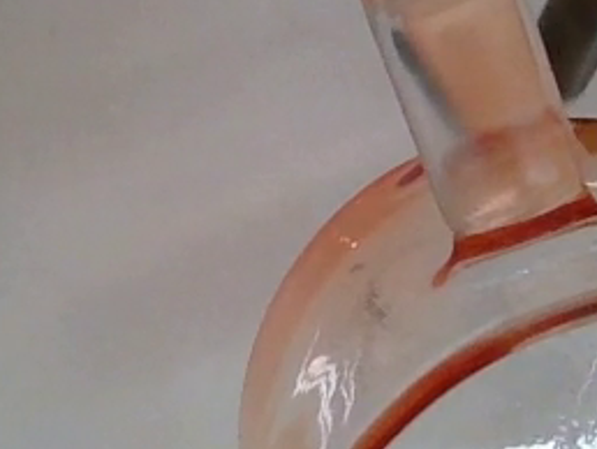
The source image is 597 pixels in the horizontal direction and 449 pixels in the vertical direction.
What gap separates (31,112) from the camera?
27.4 cm

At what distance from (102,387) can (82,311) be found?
24 mm

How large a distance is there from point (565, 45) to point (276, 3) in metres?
0.093

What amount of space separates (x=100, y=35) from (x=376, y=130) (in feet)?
0.305

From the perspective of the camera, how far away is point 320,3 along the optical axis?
0.976 feet

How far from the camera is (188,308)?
0.916ft

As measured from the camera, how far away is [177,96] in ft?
0.933

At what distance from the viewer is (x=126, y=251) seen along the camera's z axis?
277mm

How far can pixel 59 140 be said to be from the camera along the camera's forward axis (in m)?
0.275

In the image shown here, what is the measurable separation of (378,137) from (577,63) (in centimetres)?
6.8

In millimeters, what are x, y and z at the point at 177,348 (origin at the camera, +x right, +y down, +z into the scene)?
(-37, 38, 277)

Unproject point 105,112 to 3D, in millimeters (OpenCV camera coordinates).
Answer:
(-60, -35, 279)

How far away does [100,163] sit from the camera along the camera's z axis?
27.7 cm

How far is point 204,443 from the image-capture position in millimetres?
276

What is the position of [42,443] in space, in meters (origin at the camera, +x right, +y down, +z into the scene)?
(-0.075, 0.064, 0.266)

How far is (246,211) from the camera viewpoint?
11.26 inches
